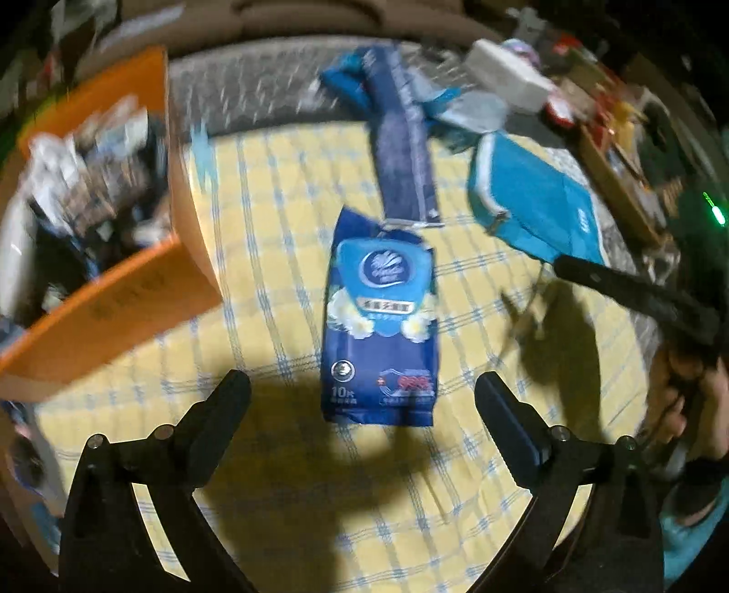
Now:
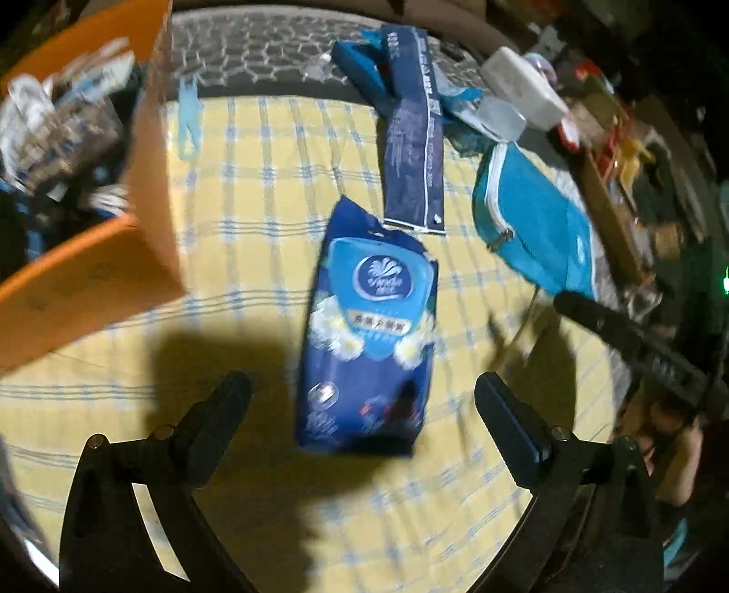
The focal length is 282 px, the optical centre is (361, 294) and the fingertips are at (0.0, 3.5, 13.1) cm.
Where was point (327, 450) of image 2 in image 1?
[352, 421]
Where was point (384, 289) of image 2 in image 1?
[387, 277]
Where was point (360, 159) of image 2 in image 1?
[357, 172]
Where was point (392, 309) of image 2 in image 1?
[396, 294]
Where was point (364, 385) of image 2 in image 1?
[378, 359]
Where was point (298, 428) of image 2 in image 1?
[325, 403]
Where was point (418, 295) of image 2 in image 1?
[419, 279]
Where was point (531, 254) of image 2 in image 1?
[531, 232]
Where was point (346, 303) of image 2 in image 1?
[355, 292]
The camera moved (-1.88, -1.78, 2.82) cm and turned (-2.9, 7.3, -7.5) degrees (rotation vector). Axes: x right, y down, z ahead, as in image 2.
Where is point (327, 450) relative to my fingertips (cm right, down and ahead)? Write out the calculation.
Match in image 1: (352, 421)
Lens distortion: too large to triangulate
Depth by eye ≈ 14.1 cm
Right of the camera ≈ -2.0 cm
Down from the camera ≈ 8.8 cm
From the fingertips = (right, down, depth) - fingertips = (-2.0, 8.8, 14.1) - (0.0, 3.5, 13.1) = (-2.0, 5.3, 1.0) cm
Between the fingers? no
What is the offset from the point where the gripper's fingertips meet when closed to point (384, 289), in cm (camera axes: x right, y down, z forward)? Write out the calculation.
Match in image 1: (387, 277)
Lens distortion: small
Without the rotation = (387, 277) rotated by (2.9, -7.3, 7.5) degrees = (354, 264)
Disparity in x = 354 - 384 = -30 px
Pixels from centre = 354 - 361 = -7 px
Depth = (focal length * move right - pixels from centre * move ahead) / disparity = (282 * (-1.88) - (-7) * 2.82) / (-30) = (-530.16 - (-19.74)) / (-30) = -510.42 / (-30) = 17.0 cm
Right of the camera = (x - centre x) * depth / focal length = (384 - 361) * 17.0 / 282 = 1.4 cm
Down from the camera = (y - centre y) * depth / focal length = (289 - 294) * 17.0 / 282 = -0.3 cm
From the fingertips = (right, down, depth) - fingertips = (1.4, -0.3, 17.0) - (0.0, 3.5, 13.1) = (1.4, -3.8, 3.9) cm
Between the fingers? no
